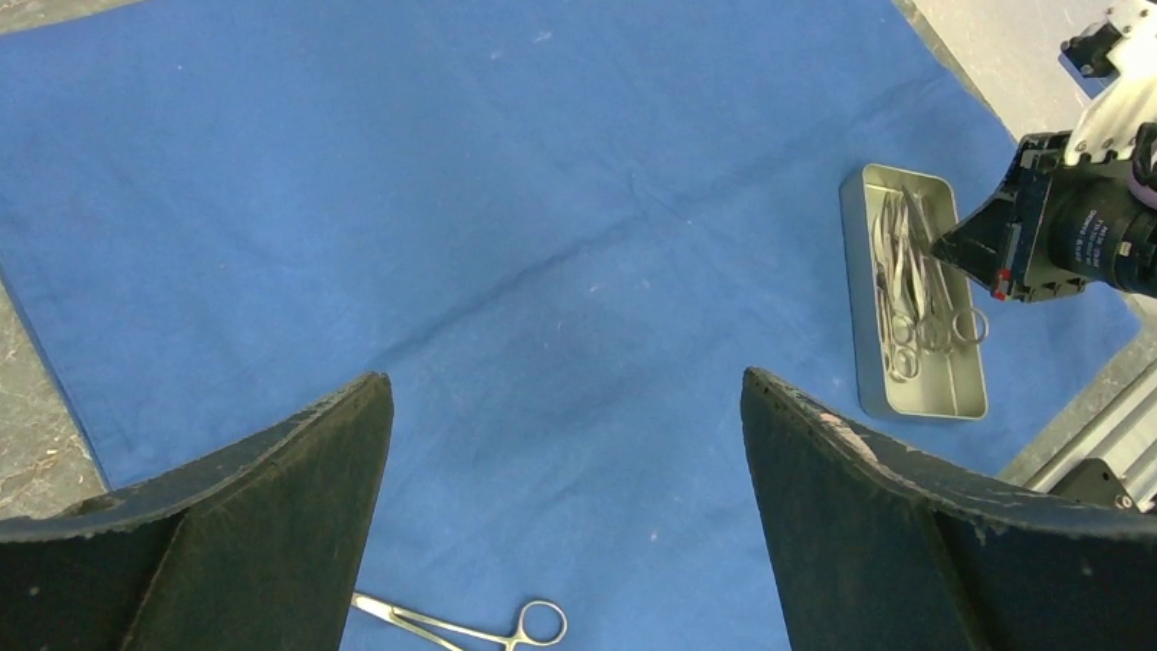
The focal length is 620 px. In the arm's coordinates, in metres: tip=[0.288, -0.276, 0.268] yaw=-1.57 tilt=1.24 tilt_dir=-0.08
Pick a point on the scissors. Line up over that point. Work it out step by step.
Scissors: at (377, 608)
Going straight down, the gripper lands at: (474, 475)
Error right in the image ≈ -0.049 m
Error up in the image ≈ -0.071 m
Image right, in the arm's axes = (cos(yaw), sin(yaw)) = (cos(-1.57), sin(-1.57)) = (0.001, -1.000)
Image up, in the arm's axes = (-sin(yaw), cos(yaw)) = (1.000, 0.001)
Move = error right × image right + error up × image up = -0.049 × (0.001, -1.000) + (-0.071) × (1.000, 0.001) = (-0.071, 0.049) m
New position = tip + move = (0.288, -0.276) + (-0.071, 0.049) = (0.217, -0.227) m
Length of the move = √((-0.071)² + 0.049²) = 0.086 m
Lined up before moving (within 0.02 m)? 0.086 ≥ 0.02, so no
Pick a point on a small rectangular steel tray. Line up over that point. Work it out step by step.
Small rectangular steel tray: at (941, 395)
Going straight down, the gripper lands at: (474, 475)
Error right in the image ≈ 0.348 m
Error up in the image ≈ 0.064 m
Image right, in the arm's axes = (cos(yaw), sin(yaw)) = (cos(-1.57), sin(-1.57)) = (0.001, -1.000)
Image up, in the arm's axes = (-sin(yaw), cos(yaw)) = (1.000, 0.001)
Move = error right × image right + error up × image up = 0.348 × (0.001, -1.000) + 0.064 × (1.000, 0.001) = (0.064, -0.348) m
New position = tip + move = (0.288, -0.276) + (0.064, -0.348) = (0.352, -0.624) m
Length of the move = √(0.064² + (-0.348)²) = 0.354 m
Lined up before moving (within 0.02 m)? 0.354 ≥ 0.02, so no
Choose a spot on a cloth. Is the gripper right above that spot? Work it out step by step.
Cloth: at (466, 176)
Going straight down, the gripper lands at: (474, 475)
Error right in the image ≈ -0.016 m
Error up in the image ≈ 0.201 m
Image right, in the arm's axes = (cos(yaw), sin(yaw)) = (cos(-1.57), sin(-1.57)) = (0.001, -1.000)
Image up, in the arm's axes = (-sin(yaw), cos(yaw)) = (1.000, 0.001)
Move = error right × image right + error up × image up = -0.016 × (0.001, -1.000) + 0.201 × (1.000, 0.001) = (0.201, 0.016) m
New position = tip + move = (0.288, -0.276) + (0.201, 0.016) = (0.489, -0.260) m
Length of the move = √(0.201² + 0.016²) = 0.202 m
Lined up (within 0.02 m)? 0.202 ≥ 0.02, so no
